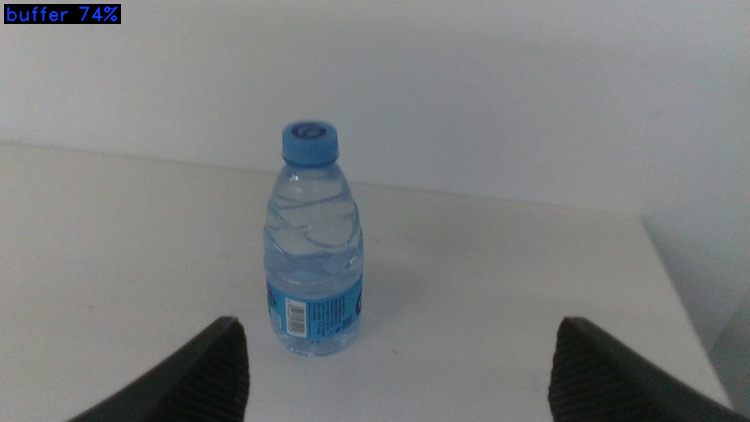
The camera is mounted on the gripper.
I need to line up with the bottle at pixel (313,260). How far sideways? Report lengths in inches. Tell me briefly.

1.8 inches left, approximately.

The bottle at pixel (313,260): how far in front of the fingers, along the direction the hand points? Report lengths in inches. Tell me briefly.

Approximately 7.4 inches.

